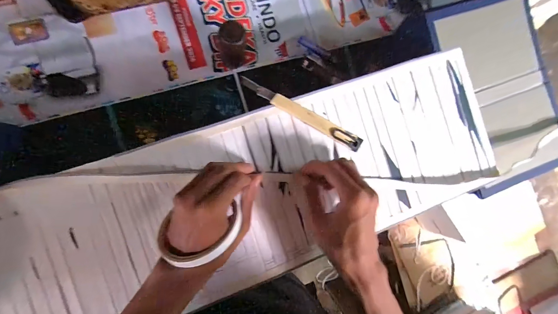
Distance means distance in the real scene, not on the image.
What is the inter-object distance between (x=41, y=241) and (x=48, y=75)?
0.281 metres

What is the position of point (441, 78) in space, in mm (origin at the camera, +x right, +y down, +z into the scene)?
(232, -113, 364)

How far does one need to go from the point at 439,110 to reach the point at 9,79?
2.158 ft

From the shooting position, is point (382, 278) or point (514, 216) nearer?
point (382, 278)

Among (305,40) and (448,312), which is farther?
(448,312)

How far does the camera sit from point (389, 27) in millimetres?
503

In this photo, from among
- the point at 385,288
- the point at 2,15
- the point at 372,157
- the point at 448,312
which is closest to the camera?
the point at 385,288

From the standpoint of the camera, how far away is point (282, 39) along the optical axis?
475mm

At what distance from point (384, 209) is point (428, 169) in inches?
3.48

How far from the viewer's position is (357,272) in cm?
25.8

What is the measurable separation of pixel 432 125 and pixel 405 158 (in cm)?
6.3

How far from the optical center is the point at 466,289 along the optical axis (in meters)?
1.309

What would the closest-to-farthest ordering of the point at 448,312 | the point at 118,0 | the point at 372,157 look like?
the point at 118,0 → the point at 372,157 → the point at 448,312

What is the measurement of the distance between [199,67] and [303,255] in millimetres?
354

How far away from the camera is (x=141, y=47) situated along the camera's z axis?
1.426 ft

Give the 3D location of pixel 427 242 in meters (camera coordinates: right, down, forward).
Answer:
(0.731, 0.422, 1.254)

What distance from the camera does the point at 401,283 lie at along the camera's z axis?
1.213m

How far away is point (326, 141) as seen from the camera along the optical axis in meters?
0.335

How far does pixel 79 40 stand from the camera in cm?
41.7

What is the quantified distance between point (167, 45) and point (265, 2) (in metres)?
0.195

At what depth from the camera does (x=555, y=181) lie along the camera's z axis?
5.621 feet

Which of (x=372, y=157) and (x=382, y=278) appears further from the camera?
(x=372, y=157)

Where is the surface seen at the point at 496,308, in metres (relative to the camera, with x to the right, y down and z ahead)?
(1.098, 0.766, 1.288)
